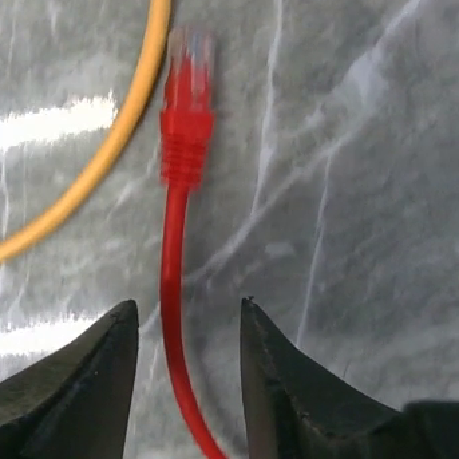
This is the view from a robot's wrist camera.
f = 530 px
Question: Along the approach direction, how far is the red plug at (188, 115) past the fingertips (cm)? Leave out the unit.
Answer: 3.8

